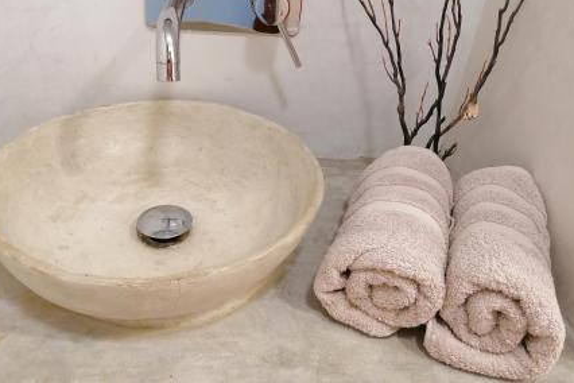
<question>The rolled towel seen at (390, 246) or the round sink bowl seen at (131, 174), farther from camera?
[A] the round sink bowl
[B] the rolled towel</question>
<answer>A</answer>
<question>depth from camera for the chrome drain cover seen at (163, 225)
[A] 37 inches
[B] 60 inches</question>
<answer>A</answer>
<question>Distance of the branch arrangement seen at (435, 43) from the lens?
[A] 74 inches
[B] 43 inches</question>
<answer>B</answer>
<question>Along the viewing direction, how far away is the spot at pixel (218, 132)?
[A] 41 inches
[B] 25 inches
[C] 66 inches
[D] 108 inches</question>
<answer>A</answer>
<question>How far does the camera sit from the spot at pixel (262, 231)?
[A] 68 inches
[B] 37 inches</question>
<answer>B</answer>
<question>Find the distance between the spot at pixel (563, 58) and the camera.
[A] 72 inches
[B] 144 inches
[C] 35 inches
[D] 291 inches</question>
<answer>C</answer>
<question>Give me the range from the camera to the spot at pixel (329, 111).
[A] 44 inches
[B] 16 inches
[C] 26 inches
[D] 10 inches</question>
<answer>A</answer>
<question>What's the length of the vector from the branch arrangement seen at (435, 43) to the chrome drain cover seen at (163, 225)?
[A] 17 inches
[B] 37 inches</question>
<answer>A</answer>
